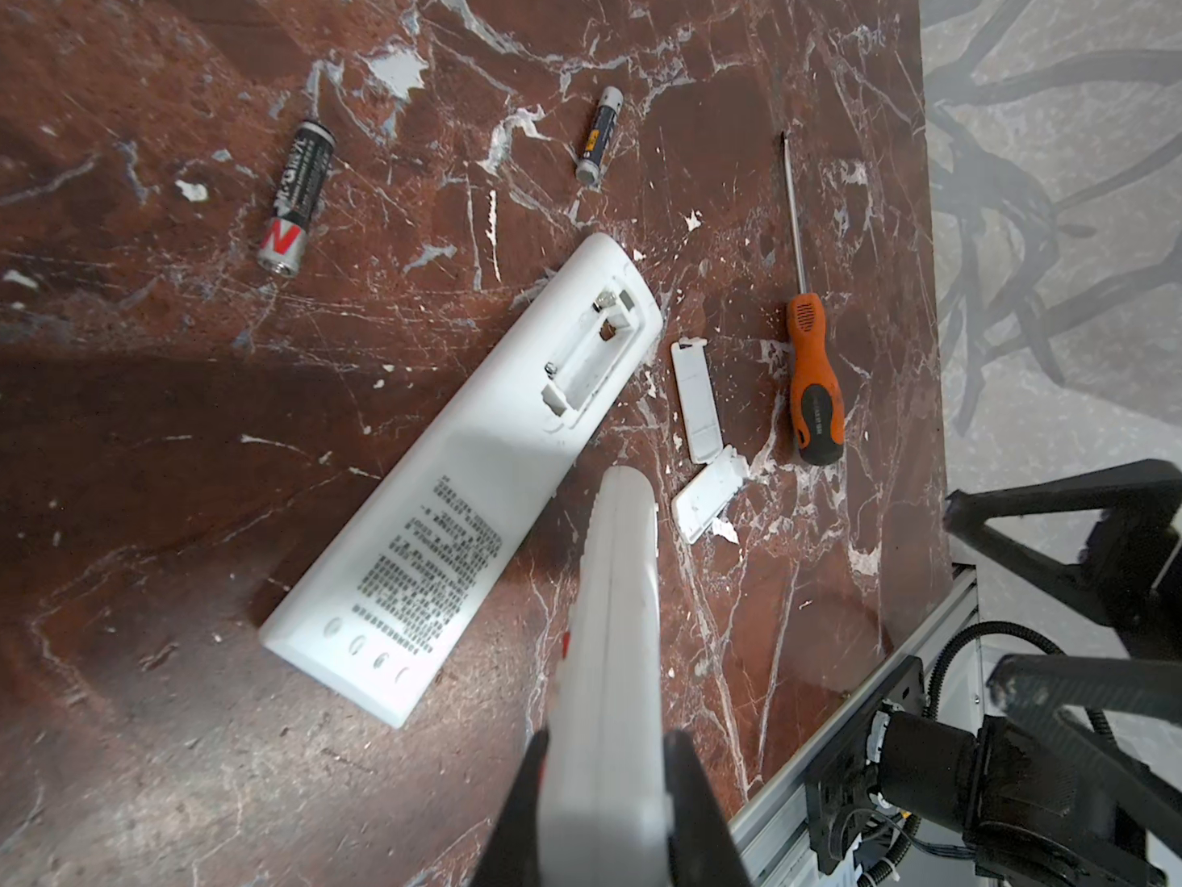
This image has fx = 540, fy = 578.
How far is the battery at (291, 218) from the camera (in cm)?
14.9
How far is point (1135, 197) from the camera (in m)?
0.506
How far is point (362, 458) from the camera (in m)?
0.173
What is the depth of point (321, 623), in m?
0.149
